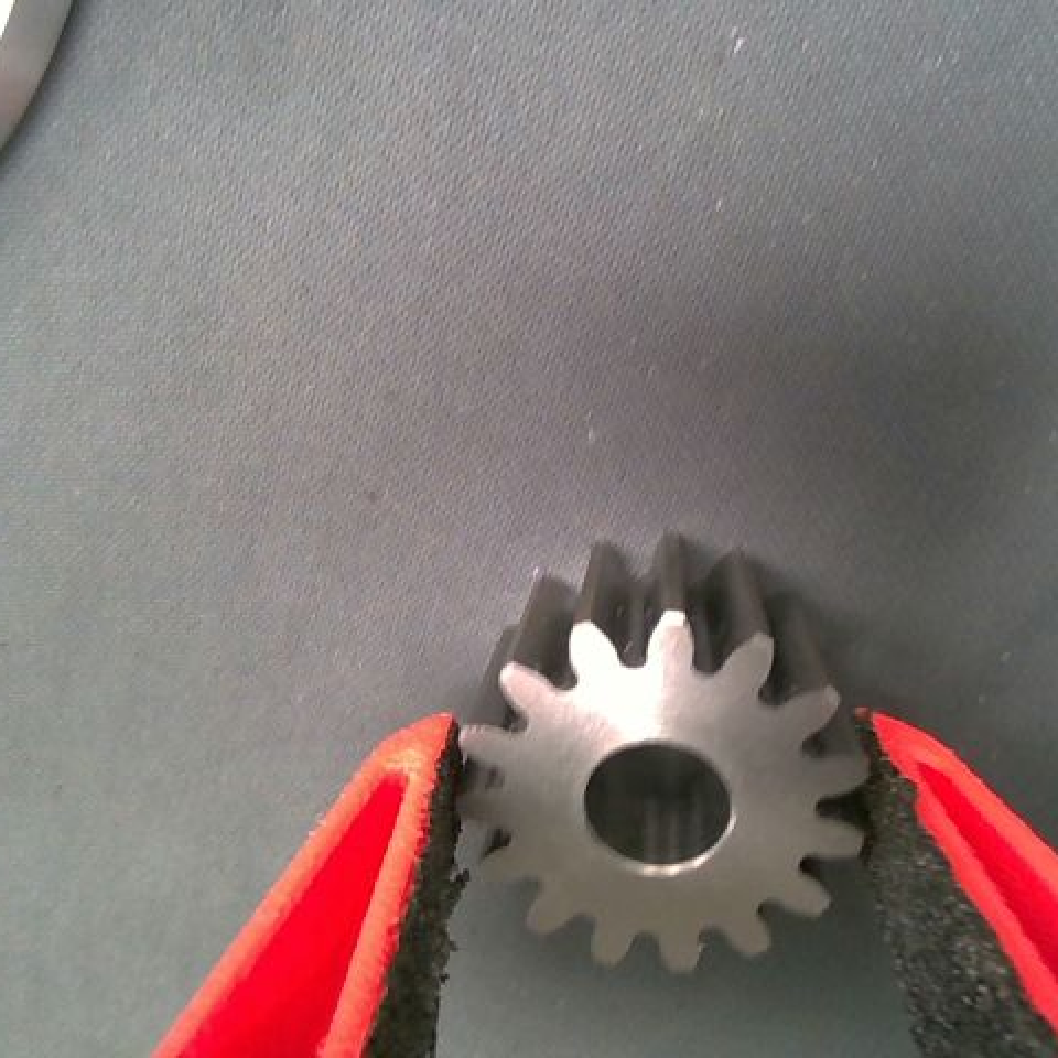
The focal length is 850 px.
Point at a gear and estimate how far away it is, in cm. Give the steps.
Location: (649, 794)
Edge pixels: (580, 592), (730, 945)
Apparent span = √((730 − 580)² + (945 − 592)²) = 384 px
Actual span ≈ 4.0 cm
Depth = focal length × actual span / apparent span = 850 × 4.0 / 384 = 8.9 cm
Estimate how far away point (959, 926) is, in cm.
6.9
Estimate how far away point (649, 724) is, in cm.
8.1
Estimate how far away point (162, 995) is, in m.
0.137
